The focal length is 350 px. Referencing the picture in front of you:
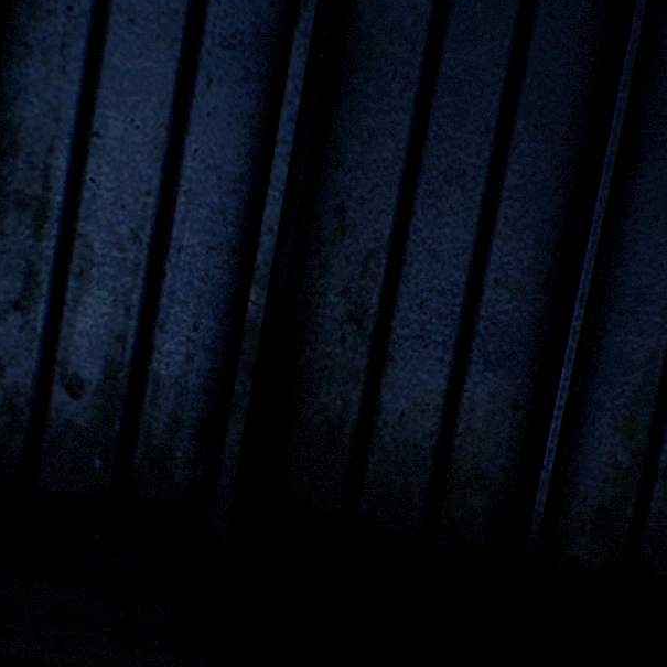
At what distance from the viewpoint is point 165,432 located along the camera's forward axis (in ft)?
5.46

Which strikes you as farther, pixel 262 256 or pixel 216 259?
pixel 216 259

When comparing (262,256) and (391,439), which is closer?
(262,256)

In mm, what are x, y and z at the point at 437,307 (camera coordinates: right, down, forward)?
(499, -126, 1704)

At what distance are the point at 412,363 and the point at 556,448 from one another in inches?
32.8

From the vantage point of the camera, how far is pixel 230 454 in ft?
5.12

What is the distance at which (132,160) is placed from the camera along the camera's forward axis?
5.38 ft

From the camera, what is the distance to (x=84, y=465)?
1654 millimetres

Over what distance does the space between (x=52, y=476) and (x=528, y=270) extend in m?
2.48

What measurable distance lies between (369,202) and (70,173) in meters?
1.39

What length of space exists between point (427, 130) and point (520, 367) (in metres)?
1.22

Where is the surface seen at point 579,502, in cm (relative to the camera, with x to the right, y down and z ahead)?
(123, 84, 175)

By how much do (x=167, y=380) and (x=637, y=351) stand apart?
7.53 ft

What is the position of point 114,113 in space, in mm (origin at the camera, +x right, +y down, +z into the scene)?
(-1004, -1008, 1632)

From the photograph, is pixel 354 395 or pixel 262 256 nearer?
pixel 262 256

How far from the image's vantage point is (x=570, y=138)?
1714 millimetres

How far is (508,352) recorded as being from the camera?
1721 millimetres

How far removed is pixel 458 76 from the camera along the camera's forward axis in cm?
169

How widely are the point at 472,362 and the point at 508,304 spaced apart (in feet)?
1.08

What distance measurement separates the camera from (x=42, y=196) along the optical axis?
163 cm

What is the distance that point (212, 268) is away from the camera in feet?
5.45
